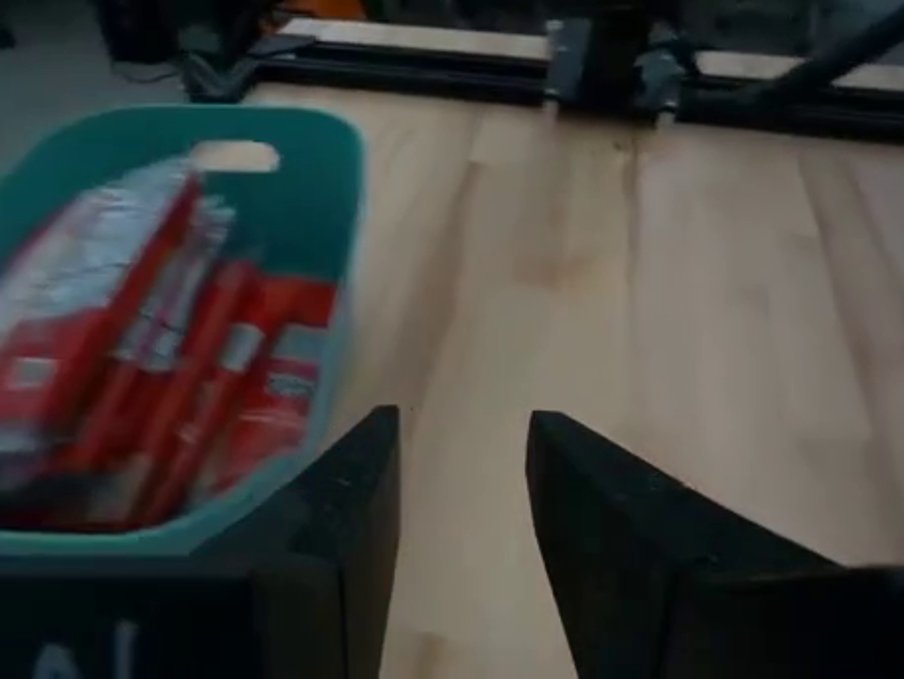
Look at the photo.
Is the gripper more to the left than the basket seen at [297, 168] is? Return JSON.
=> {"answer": false}
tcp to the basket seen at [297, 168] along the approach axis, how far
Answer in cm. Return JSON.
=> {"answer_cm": 30.5}
